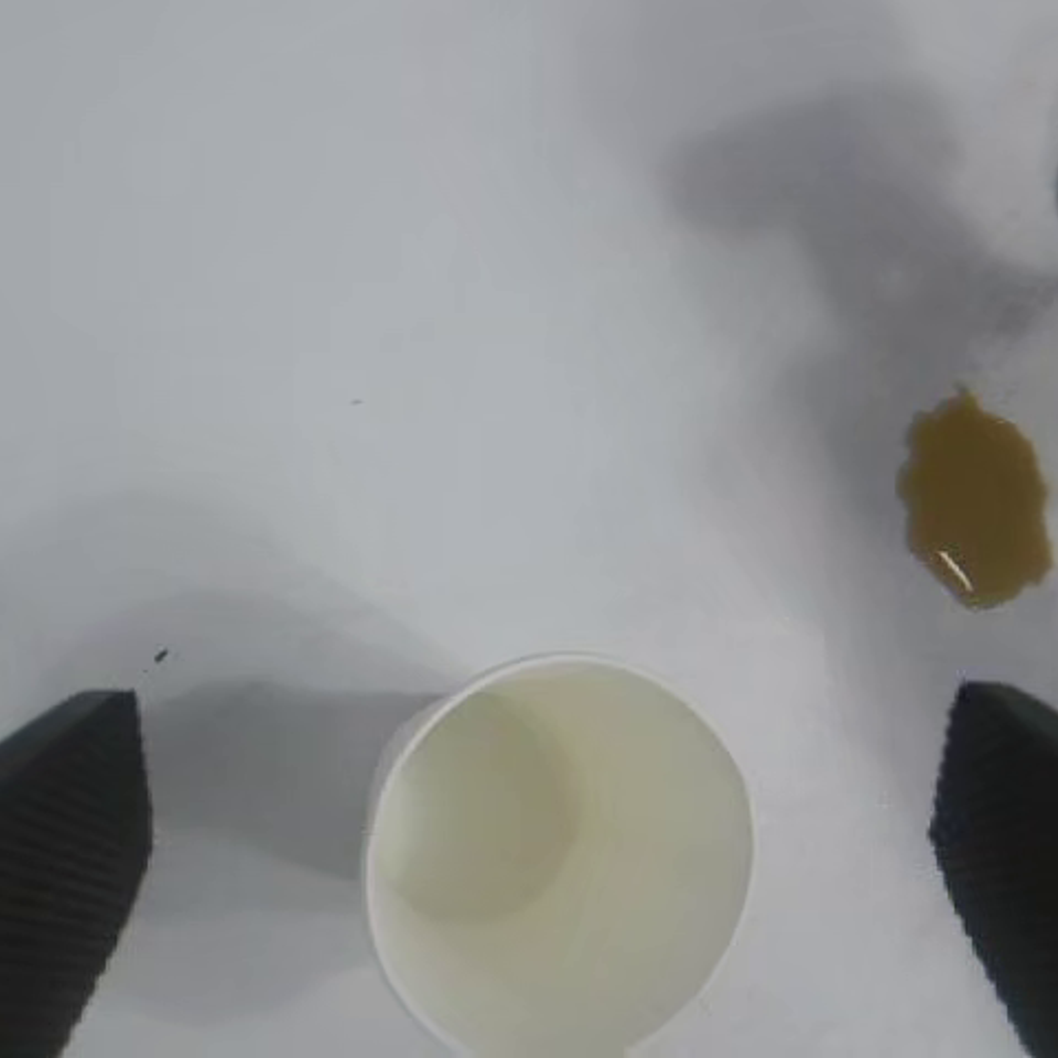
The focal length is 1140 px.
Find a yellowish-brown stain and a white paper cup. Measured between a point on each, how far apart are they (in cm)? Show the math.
Yellowish-brown stain: at (970, 479), depth ≈ 29.5 cm
White paper cup: at (558, 838), depth ≈ 25.8 cm
Gap in the image plane ≈ 13.4 cm
Depth gap = 29.5 − 25.8 = 3.7 cm
Straight-line distance = √(gap in the image plane² + depth gap²) = √(13.4² + 3.7²) = 13.9 cm
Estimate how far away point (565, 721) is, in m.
0.255
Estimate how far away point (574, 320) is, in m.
0.277
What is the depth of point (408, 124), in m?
0.273
